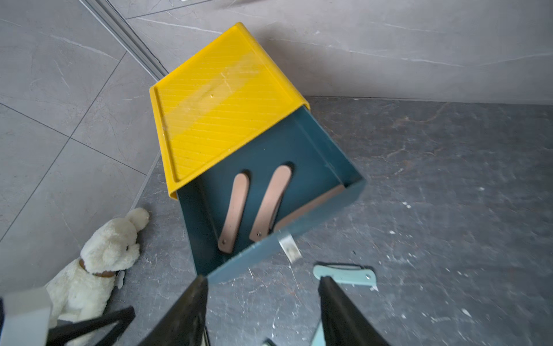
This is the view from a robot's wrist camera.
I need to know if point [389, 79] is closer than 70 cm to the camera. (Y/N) Y
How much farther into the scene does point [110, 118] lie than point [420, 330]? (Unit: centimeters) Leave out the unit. 21.7
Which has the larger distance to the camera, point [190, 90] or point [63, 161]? point [63, 161]
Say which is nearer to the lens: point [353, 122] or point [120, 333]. point [120, 333]
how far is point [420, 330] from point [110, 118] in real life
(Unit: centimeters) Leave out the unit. 77.8
